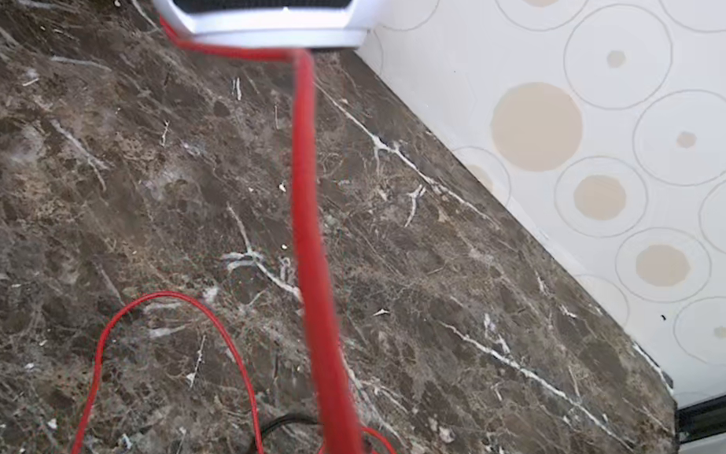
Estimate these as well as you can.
Query: depth of the spot at (x=296, y=452)
[A] 0.370 m [B] 0.738 m
Result: A
Query: depth of the spot at (x=299, y=337)
[A] 0.414 m [B] 0.269 m
Result: A
Query: depth of the spot at (x=647, y=138)
[A] 0.304 m [B] 0.558 m [C] 1.026 m
Result: B
Query: depth of the spot at (x=171, y=218)
[A] 0.962 m [B] 0.402 m [C] 0.622 m [D] 1.490 m
Result: B
